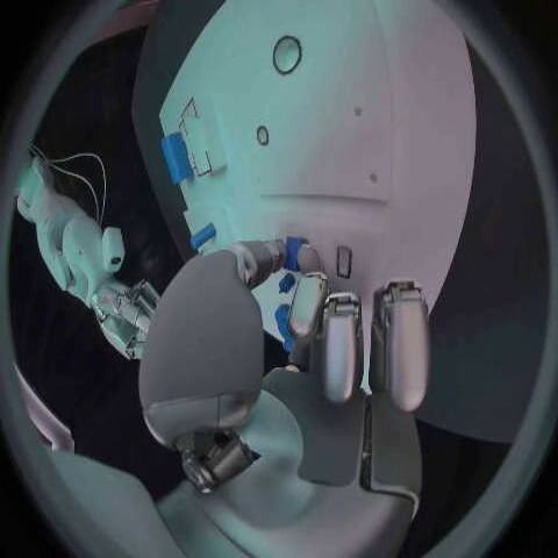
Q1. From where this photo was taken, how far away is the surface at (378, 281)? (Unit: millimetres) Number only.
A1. 110

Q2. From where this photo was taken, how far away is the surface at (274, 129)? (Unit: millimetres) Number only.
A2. 97

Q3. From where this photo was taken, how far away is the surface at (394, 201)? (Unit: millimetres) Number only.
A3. 78

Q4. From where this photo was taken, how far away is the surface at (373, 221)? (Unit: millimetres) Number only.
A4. 92

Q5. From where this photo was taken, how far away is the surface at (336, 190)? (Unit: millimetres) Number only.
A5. 95

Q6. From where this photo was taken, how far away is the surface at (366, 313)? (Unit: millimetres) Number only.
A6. 131

